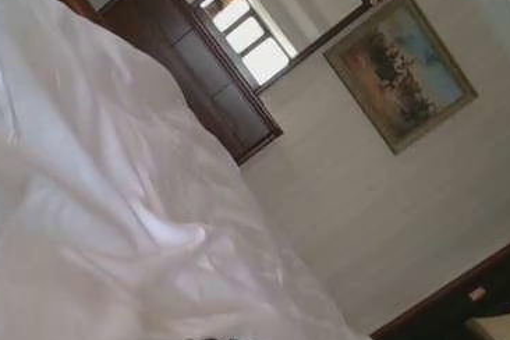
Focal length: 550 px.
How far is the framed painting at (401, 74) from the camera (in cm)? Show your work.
True size ≈ 80.6 cm
Endpoints: (364, 20), (436, 125)
Size in the image = √((436 − 364)² + (125 − 20)²) = 127 px
Depth = focal length × true size ÷ size in the image = 550 × 80.6 ÷ 127 = 349.1 cm
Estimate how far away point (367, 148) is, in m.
3.58
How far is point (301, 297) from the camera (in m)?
0.95
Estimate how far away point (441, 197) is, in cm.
362.0
